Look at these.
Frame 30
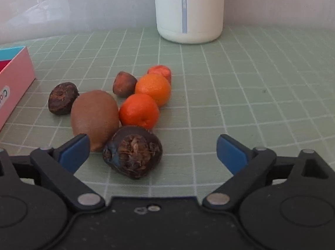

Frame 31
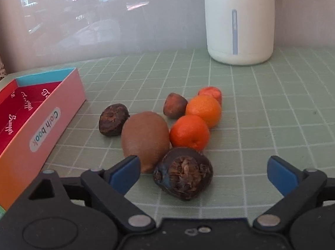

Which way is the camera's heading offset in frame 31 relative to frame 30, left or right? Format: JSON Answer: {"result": "left"}
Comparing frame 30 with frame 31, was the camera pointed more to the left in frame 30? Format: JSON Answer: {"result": "no"}
